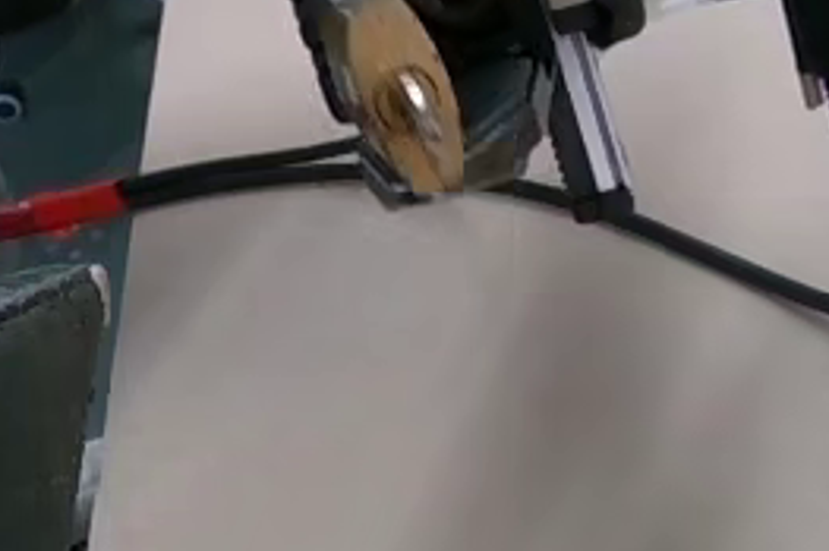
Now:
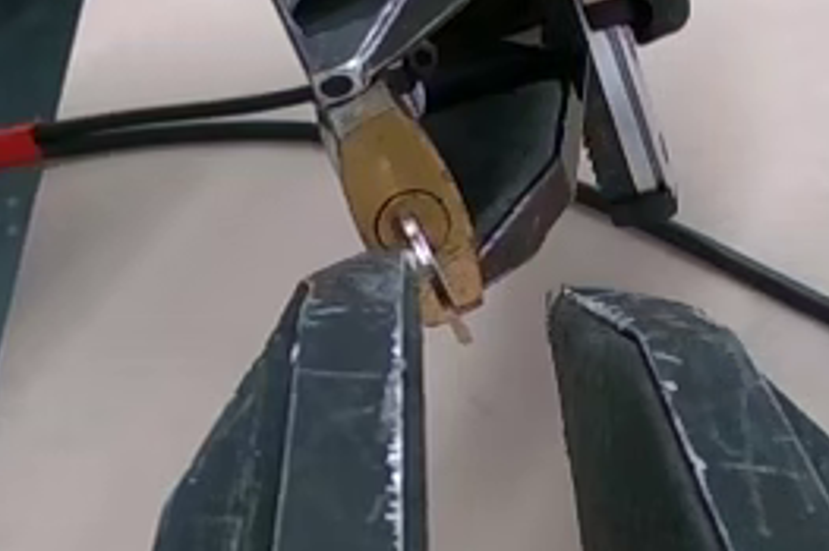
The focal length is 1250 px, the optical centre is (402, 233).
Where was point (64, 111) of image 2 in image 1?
[145, 169]
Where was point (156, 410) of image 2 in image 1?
[247, 424]
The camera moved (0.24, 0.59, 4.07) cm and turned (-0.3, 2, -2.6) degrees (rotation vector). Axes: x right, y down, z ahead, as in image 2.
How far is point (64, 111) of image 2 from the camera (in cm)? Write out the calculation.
Match in image 1: (145, 169)
Lens distortion: small
With the camera's turn undone = (145, 169) rotated by (0.3, -2, 2.6) degrees = (102, 149)
Shift in x = 102 − 64 = 38 px
Pixels from centre = 102 − 402 = -300 px
Depth = (focal length × move right − pixels from centre × move ahead) / shift = (1250 × 0.24 − (-300) × 4.07) / 38 = (300 − (-1221)) / 38 = 1521 / 38 = 40.0 cm
